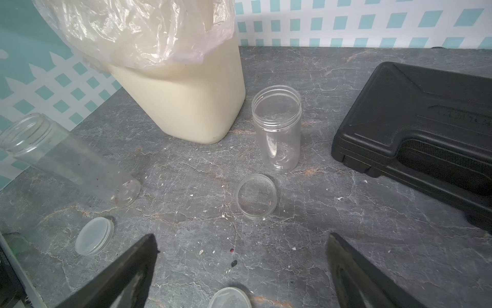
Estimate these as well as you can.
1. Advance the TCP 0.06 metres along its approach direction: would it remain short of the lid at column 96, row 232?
Yes
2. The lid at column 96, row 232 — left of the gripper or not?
Yes
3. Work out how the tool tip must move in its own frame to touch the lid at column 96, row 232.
0.249 metres to the left, 0.160 metres down, 0.137 metres forward
